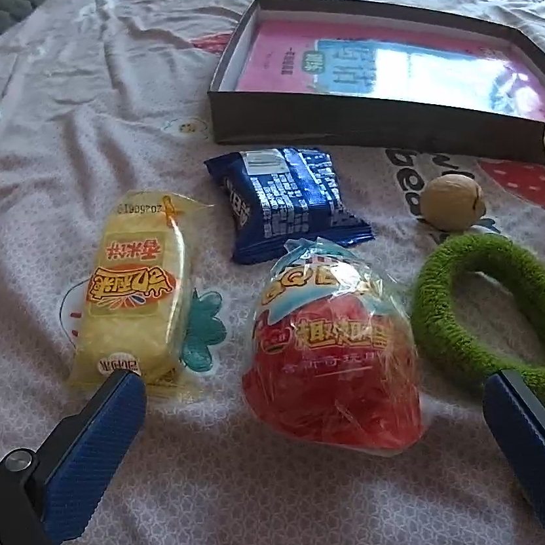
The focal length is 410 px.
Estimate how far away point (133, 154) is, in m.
0.230
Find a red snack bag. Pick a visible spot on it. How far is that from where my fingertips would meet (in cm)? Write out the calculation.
Where the fingertips would meet: at (316, 360), depth: about 13.1 cm
Red snack bag: at (335, 360), depth: about 10.4 cm
Ahead = object depth - fingertip depth = 10.4 - 13.1 = -2.7 cm
Right of the fingertips: about 0.5 cm
Down from the fingertips: about -0.7 cm
Total distance = sqrt(ahead^2 + right^2 + down^2) = sqrt((-2.7)^2 + 0.5^2 + (-0.7)^2) = 2.8 cm
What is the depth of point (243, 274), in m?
0.178
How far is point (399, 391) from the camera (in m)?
0.107
